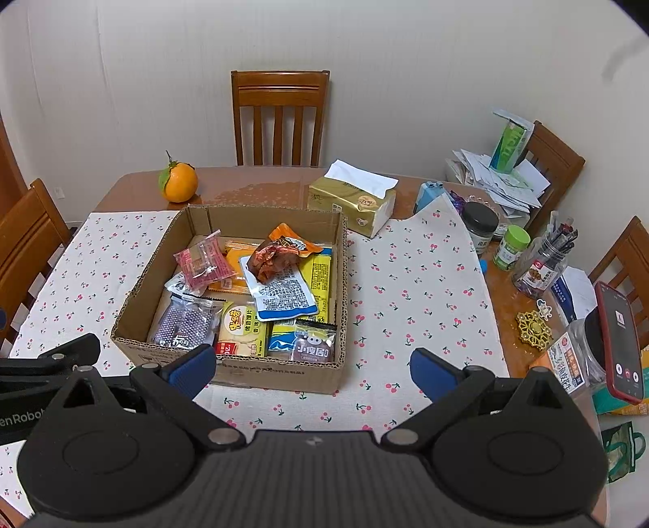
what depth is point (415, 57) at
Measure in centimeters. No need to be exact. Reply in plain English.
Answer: The camera is separated from point (415, 57) by 93 cm.
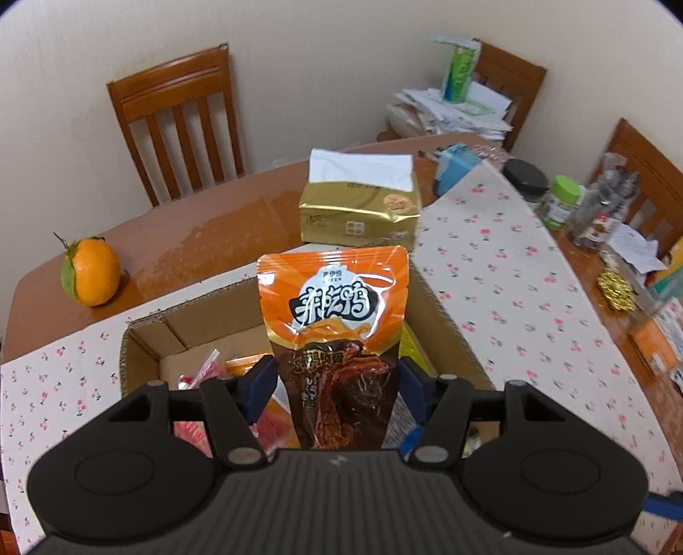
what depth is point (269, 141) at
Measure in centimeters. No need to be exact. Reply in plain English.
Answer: The camera is separated from point (269, 141) by 107 cm.
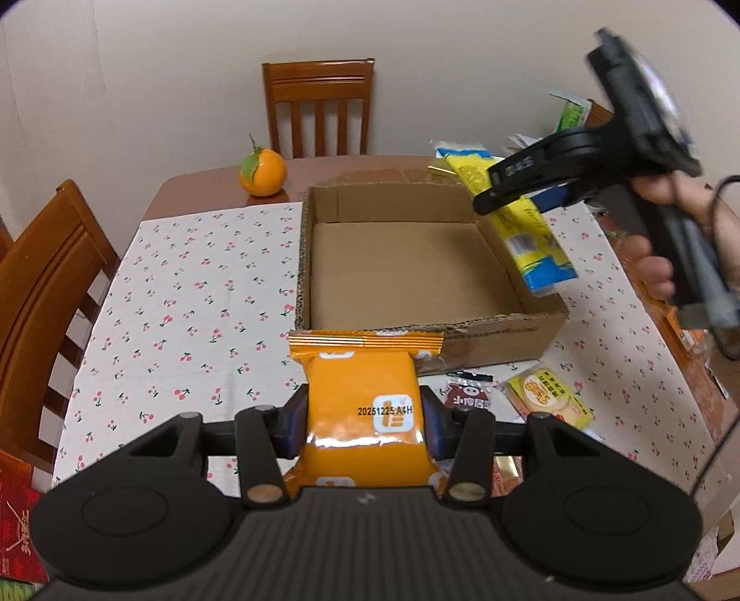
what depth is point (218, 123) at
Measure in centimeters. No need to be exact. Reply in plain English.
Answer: The camera is separated from point (218, 123) by 108 cm.
